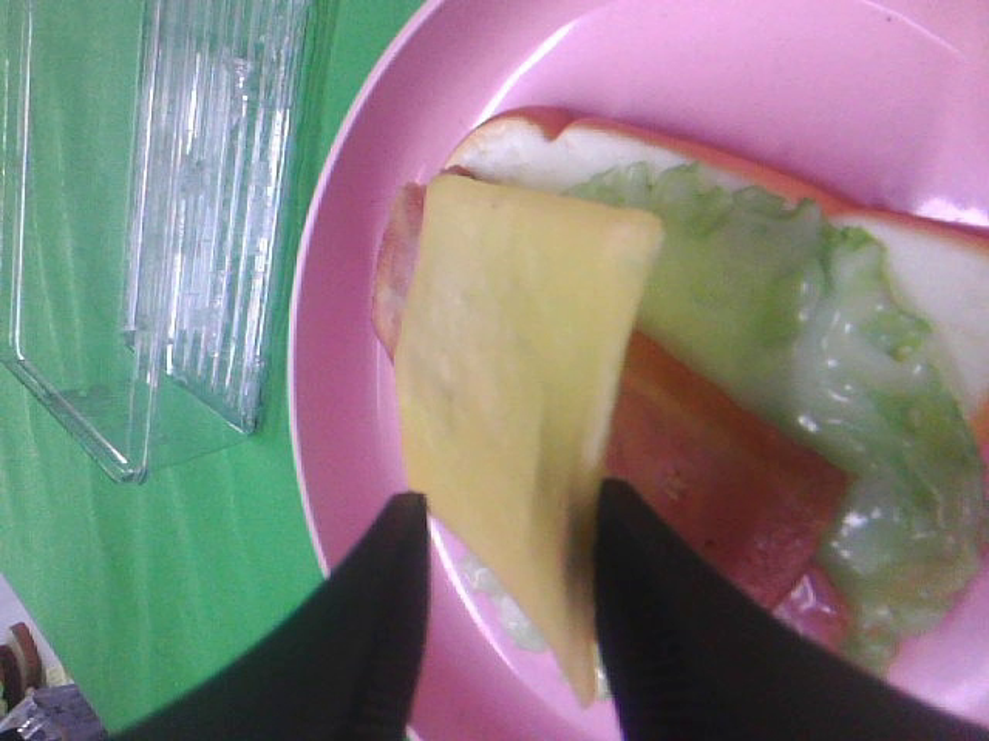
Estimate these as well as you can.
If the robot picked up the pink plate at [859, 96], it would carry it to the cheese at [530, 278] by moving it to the left in the frame.
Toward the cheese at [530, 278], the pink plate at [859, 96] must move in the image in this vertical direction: down.
